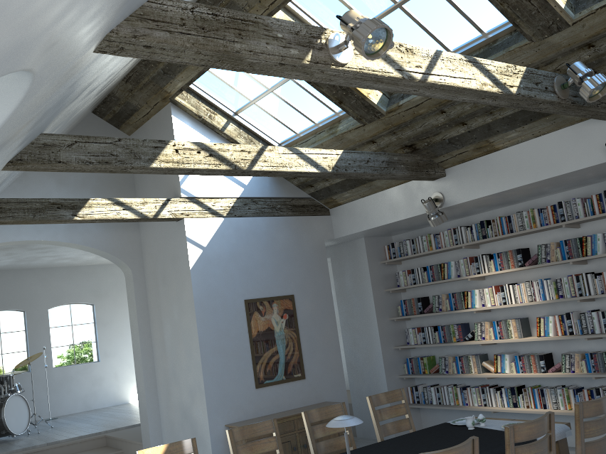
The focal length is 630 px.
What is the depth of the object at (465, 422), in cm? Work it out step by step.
Endpoints: (450, 422), (480, 423)
Actual size ≈ 25.1 cm
Apparent size = sqrt((480 - 450)^2 + (423 - 422)^2) = 30 px
Depth = focal length * actual size / apparent size = 630 * 25.1 / 30 = 527.1 cm
